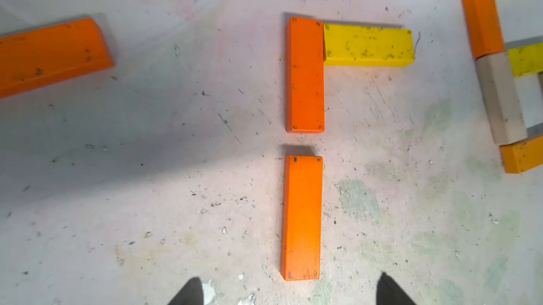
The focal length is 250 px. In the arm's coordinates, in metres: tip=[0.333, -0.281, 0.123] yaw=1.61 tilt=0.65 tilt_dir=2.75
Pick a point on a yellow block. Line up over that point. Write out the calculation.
Yellow block: pixel (368, 44)
Where the gripper would land: (247, 222)
Error right in the image: about 0.099 m
Error up in the image: about 0.137 m
Image right, in the arm's axes = (cos(yaw), sin(yaw)) = (cos(1.61), sin(1.61)) = (-0.039, 0.999)
Image up, in the arm's axes = (-sin(yaw), cos(yaw)) = (-0.999, -0.039)
Move = error right * image right + error up * image up = 0.099 * (-0.039, 0.999) + 0.137 * (-0.999, -0.039) = (-0.141, 0.094) m
Target = tip + move = (0.333, -0.281) + (-0.141, 0.094) = (0.192, -0.187) m
Distance to move = sqrt((-0.141)^2 + 0.094^2) = 0.169 m
Lined up before moving (within 0.02 m)? 0.169 >= 0.02, so no
